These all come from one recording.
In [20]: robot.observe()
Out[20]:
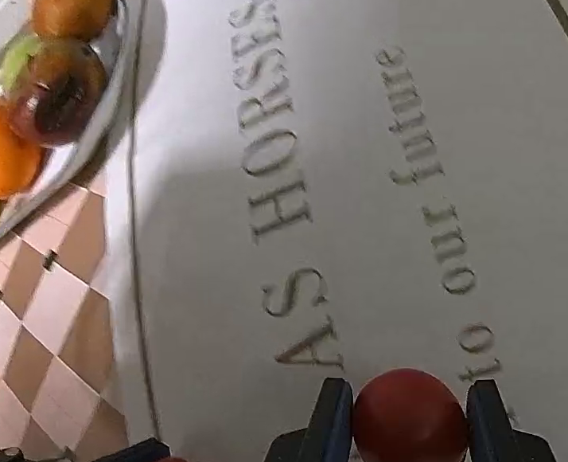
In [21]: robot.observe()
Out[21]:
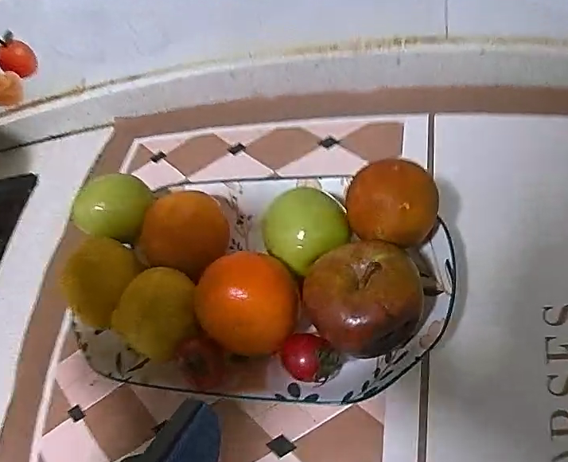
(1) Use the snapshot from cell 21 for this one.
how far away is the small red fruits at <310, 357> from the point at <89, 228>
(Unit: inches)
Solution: 7.4
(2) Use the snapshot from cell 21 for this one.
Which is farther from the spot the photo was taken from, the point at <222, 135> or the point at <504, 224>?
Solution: point at <222, 135>
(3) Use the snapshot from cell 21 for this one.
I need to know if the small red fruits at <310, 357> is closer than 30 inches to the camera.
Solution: Yes.
